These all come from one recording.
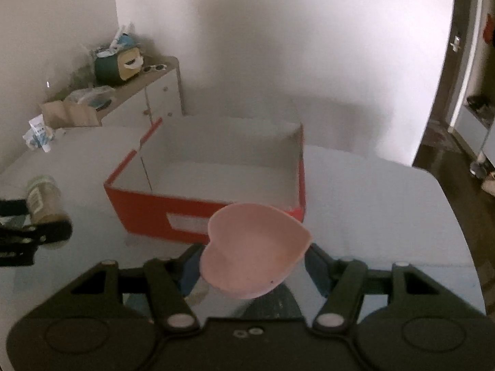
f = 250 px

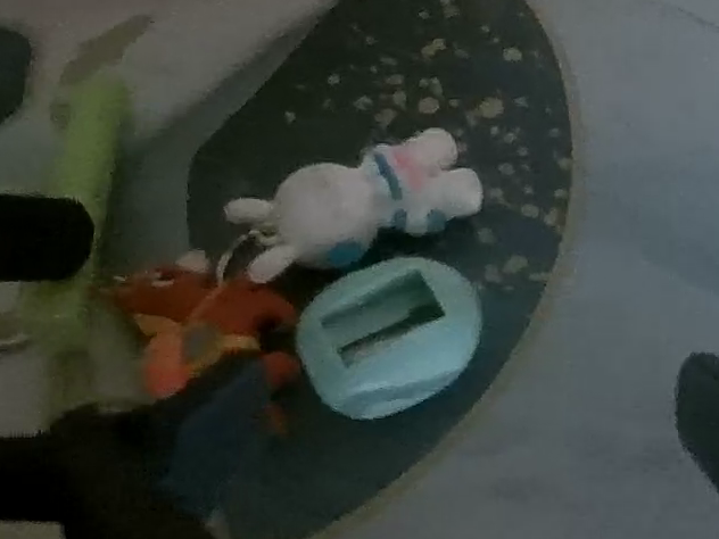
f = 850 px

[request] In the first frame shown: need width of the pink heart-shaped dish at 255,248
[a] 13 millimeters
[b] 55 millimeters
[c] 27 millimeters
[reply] [b]
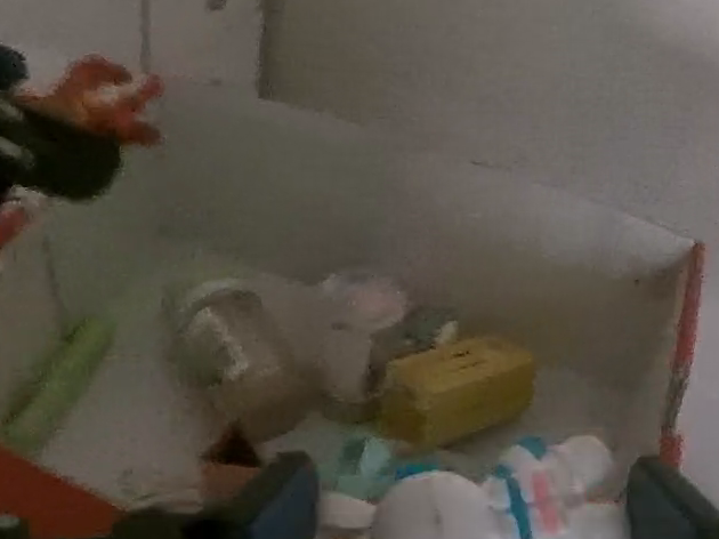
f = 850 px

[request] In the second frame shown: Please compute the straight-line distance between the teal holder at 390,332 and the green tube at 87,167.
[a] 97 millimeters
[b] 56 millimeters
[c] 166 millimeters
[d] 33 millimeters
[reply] [a]
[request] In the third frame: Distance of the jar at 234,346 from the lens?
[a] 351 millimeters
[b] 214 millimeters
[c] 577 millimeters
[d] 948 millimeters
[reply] [a]
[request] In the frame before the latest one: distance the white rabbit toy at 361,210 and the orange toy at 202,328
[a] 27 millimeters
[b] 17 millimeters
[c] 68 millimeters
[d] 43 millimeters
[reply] [d]
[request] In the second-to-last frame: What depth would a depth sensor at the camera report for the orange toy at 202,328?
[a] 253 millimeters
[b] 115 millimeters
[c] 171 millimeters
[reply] [c]
